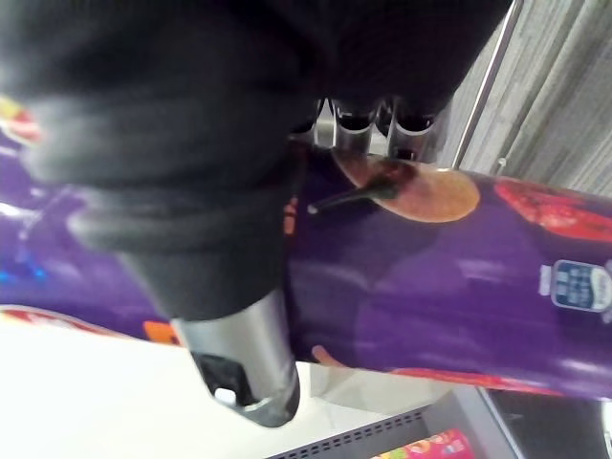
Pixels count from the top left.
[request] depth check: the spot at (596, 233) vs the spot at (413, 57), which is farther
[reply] the spot at (596, 233)
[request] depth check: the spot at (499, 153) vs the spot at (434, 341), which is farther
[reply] the spot at (499, 153)
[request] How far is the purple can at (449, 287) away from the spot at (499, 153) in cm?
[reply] about 91.0cm
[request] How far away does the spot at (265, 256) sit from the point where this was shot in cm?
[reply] about 6.7cm
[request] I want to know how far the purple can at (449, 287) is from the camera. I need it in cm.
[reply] about 8.3cm
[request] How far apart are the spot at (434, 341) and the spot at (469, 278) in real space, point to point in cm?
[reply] about 2.1cm
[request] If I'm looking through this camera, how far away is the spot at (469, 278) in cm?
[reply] about 8.4cm
